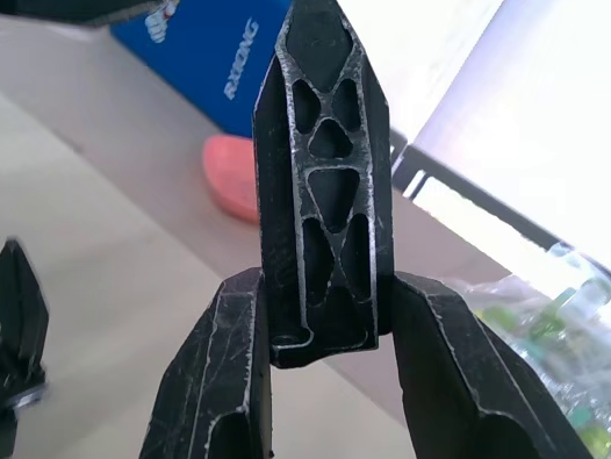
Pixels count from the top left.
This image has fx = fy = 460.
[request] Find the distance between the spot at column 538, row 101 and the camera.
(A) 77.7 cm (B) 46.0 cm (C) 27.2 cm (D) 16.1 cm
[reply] (A)
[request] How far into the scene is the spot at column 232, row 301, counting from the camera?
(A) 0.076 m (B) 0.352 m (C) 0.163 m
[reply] (A)
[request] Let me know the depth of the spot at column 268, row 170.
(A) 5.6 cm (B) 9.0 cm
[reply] (B)
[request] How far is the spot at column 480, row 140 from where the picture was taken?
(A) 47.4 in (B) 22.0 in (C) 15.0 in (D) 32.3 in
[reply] (D)
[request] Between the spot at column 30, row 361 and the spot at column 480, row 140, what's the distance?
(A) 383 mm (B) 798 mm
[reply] (B)
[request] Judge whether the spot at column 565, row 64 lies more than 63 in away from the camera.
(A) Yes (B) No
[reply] (B)
